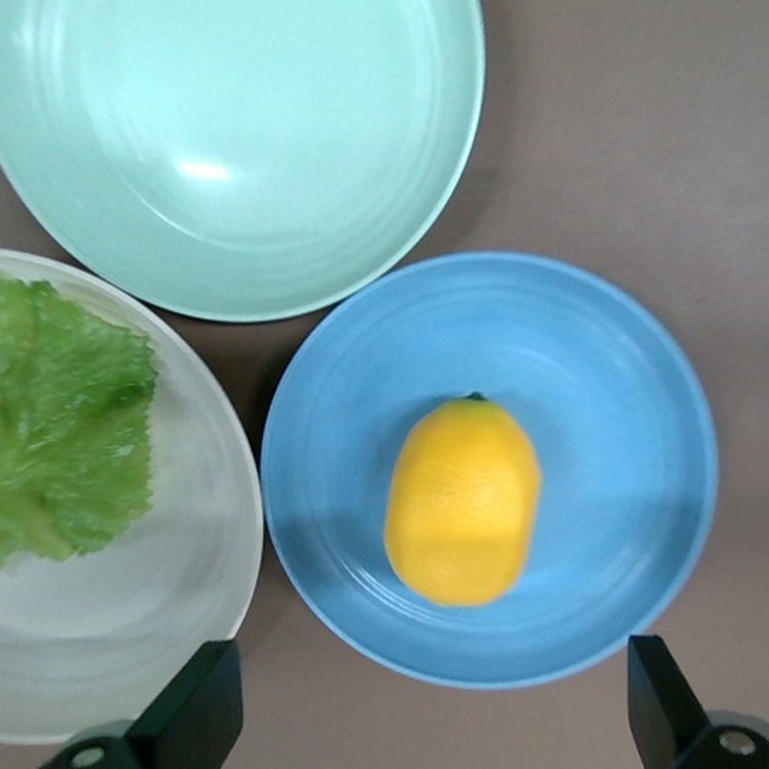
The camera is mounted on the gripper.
If the lemon should be pushed toward the lettuce, do the fingers go on its right or left side in the camera image?
Answer: right
If the camera were level and pointing due south, would the lettuce be toward the east or west?
Answer: east
